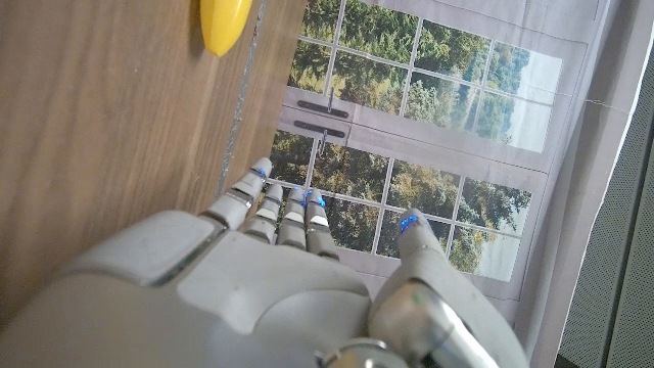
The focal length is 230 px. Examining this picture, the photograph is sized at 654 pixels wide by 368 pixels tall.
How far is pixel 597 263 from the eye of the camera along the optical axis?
0.955 m

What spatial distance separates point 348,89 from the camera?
0.557m

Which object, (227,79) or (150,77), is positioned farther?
(227,79)

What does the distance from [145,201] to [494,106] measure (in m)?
0.727

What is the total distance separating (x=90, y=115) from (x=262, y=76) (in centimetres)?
26.8

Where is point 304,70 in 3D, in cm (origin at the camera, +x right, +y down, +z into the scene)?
(-6.4, -27.0, 54.7)

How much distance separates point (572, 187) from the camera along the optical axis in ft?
1.974

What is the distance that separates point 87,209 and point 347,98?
0.518 metres

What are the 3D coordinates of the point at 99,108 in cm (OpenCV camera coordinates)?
(-11.4, -3.8, 11.3)

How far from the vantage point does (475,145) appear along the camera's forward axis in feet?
1.936

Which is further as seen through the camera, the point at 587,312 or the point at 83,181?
the point at 587,312

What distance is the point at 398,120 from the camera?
0.571 metres

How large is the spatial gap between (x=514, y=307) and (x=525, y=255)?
0.135 m

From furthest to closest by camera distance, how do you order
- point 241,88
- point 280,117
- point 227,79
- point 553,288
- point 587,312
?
point 587,312 > point 553,288 > point 280,117 > point 241,88 > point 227,79

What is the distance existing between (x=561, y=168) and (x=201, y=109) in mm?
833

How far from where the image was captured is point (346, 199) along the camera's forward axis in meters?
0.564

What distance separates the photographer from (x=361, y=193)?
568 mm

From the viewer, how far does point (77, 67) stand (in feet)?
0.325

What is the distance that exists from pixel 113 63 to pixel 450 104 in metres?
0.637

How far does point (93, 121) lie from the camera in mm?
111

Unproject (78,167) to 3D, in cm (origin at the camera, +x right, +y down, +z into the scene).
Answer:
(-12.0, -1.1, 10.9)

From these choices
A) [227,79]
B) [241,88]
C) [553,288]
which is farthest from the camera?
[553,288]
